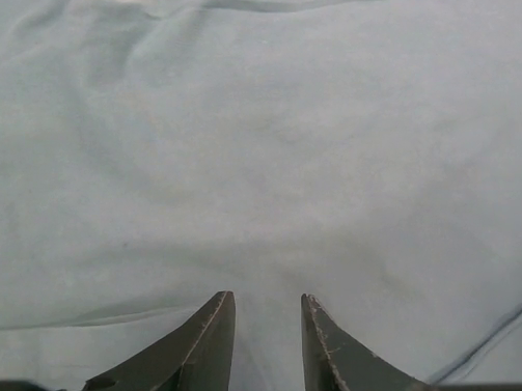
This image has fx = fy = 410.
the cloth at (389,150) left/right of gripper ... Right
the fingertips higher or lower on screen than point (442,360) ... Higher
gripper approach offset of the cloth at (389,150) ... 13.6 centimetres
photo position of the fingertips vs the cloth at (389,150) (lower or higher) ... Lower
